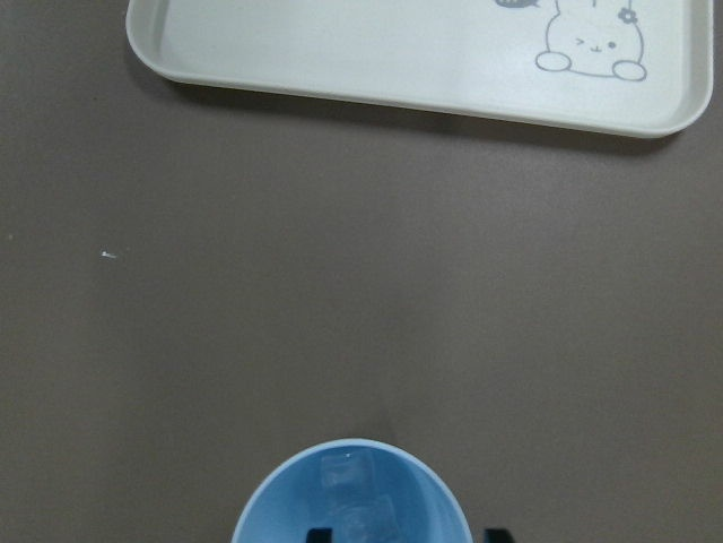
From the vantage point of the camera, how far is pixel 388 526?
0.23m

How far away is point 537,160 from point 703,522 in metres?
0.19

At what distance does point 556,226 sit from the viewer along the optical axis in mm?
267

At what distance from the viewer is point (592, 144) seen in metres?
0.28

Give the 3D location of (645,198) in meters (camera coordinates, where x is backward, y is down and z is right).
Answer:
(-0.270, -0.037, 0.146)

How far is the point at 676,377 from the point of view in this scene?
0.25 metres

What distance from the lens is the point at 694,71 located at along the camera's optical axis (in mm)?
280

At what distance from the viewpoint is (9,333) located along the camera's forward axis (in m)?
0.26

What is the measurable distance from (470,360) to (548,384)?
3.9 cm

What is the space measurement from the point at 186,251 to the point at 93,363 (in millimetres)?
70

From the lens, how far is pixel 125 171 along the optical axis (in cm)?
27.2

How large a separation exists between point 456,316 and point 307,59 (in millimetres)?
158

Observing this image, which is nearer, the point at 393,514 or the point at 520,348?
the point at 393,514

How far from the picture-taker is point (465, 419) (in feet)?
0.82

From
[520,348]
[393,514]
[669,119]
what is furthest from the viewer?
[669,119]

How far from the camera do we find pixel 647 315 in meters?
0.26

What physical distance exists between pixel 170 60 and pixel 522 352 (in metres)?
0.24

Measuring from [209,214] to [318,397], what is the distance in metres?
0.11

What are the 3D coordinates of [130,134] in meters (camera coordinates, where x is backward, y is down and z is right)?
(-0.276, -0.072, -0.123)

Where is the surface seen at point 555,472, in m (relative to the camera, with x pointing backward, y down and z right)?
(-0.244, 0.095, 0.090)

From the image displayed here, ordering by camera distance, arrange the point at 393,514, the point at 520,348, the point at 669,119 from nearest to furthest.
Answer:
1. the point at 393,514
2. the point at 520,348
3. the point at 669,119

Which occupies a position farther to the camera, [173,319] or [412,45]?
[412,45]

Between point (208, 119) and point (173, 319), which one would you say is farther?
point (208, 119)
